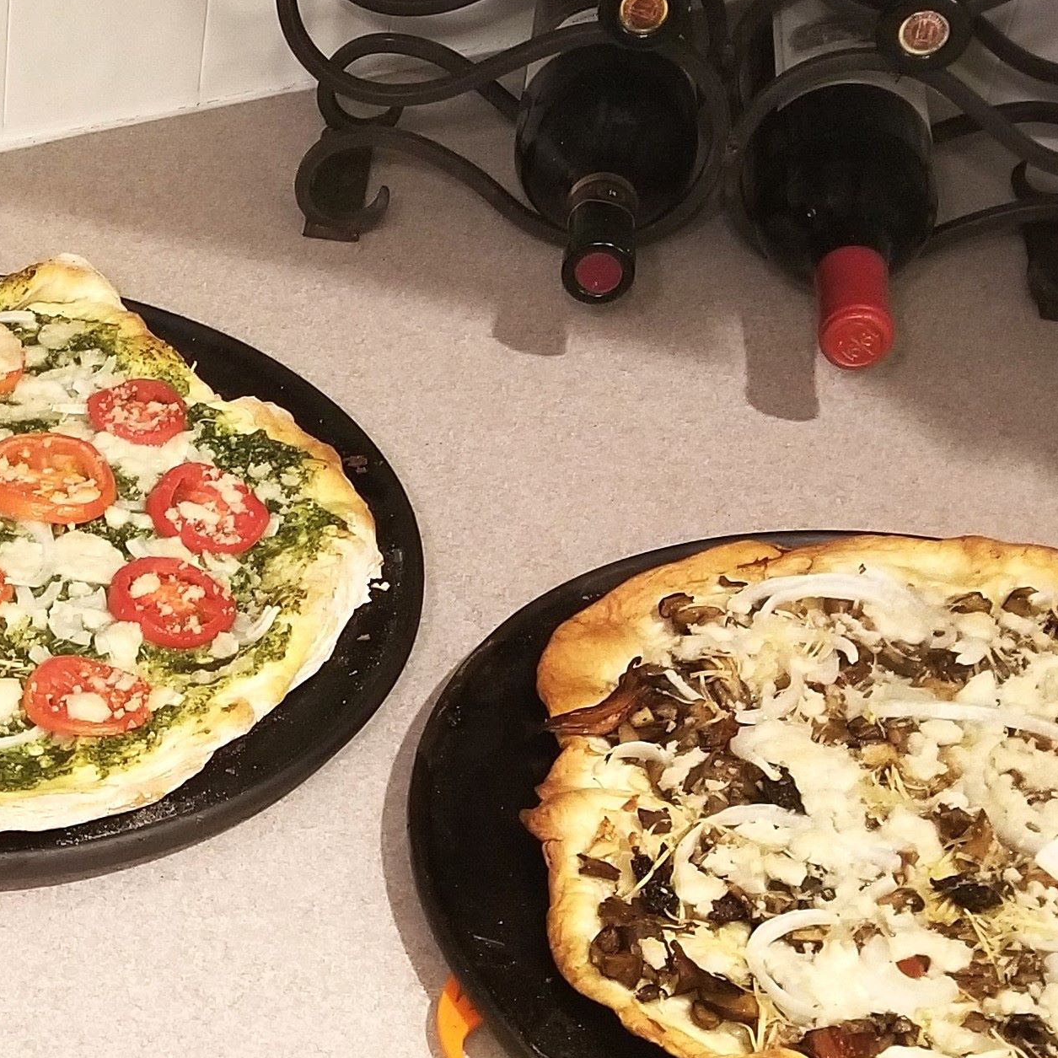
**Question:** Would you mind estimating how wide the bottle neck at <600, 238> is? In centimeters, please.
**Answer:** 2.8

**Question:** Range to the cooked mushroom topping at <856, 1041>? In centimeters, please.
**Answer:** 80.1

